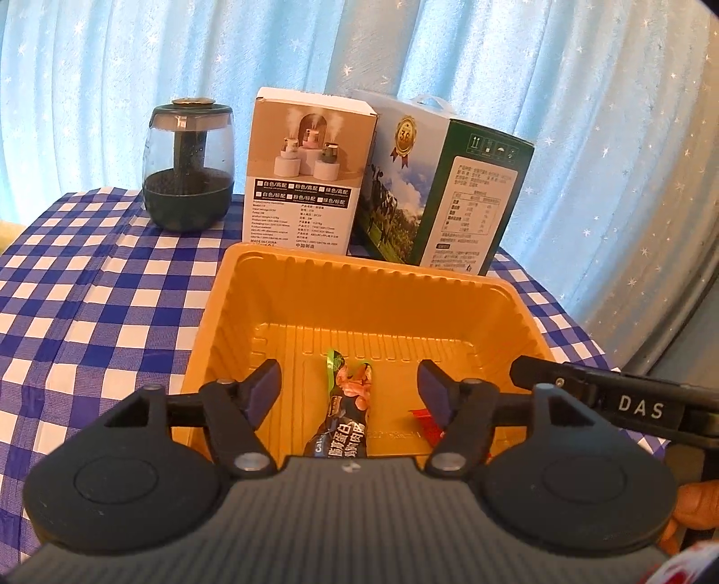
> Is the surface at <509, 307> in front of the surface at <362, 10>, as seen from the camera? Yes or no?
Yes.
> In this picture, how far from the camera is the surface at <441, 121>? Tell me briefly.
From the viewpoint of this photo, the surface at <441, 121> is 10.9 inches away.
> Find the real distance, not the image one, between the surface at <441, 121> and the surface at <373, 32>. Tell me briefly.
The 3D distance between the surface at <441, 121> and the surface at <373, 32> comes to 11.3 inches.
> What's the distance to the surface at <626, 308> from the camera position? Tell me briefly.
Measured from the camera, the surface at <626, 308> is 33.4 inches away.
